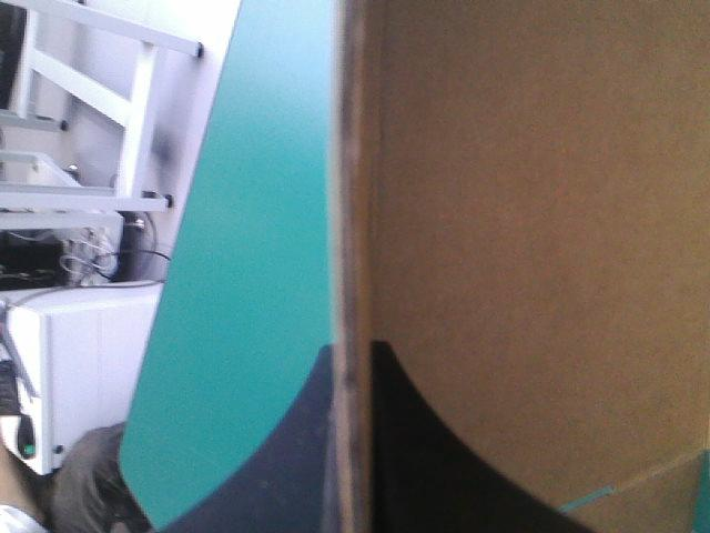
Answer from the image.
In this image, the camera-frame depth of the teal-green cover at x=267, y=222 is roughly 50.5 centimeters.
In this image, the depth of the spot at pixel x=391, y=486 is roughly 6.7 centimeters.
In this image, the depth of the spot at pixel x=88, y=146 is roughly 189.6 centimeters.
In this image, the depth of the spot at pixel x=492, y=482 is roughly 6.8 centimeters.
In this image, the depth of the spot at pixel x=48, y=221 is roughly 156.0 centimeters.
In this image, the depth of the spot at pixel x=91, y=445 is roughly 133.1 centimeters.
